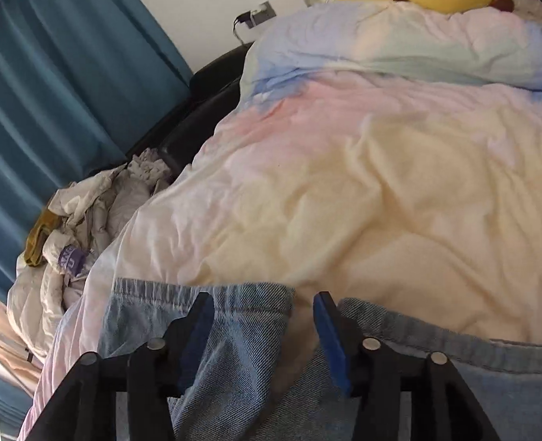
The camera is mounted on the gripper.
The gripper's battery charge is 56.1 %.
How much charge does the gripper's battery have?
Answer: 56.1 %
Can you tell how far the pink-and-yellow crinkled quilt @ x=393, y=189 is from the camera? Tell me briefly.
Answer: Around 17.3cm.
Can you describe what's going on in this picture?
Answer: A black two-fingered gripper is reaching toward grey-blue denim-like fabric lying on a bed. The bed is covered by a rumpled quilt in soft pastel colours. Behind it are a hanging curtain, a pale wall and a heap of whitish fabric off to the side.
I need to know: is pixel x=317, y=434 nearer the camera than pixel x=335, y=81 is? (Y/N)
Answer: Y
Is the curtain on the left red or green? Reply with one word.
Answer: Blue
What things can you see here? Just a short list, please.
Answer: Gripper fingers, denim-like fabric, pastel quilt, curtain, whitish fabric pile, wall plug with a cable
